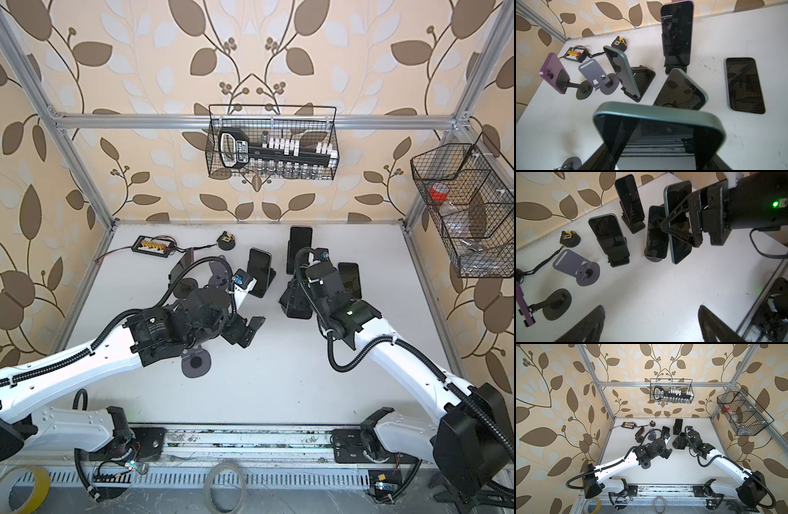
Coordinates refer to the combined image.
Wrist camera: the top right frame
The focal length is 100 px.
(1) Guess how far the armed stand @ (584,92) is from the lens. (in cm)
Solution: 38.8 centimeters
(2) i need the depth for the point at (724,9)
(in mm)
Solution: 383 millimeters
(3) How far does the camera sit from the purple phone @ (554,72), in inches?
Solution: 11.0 inches
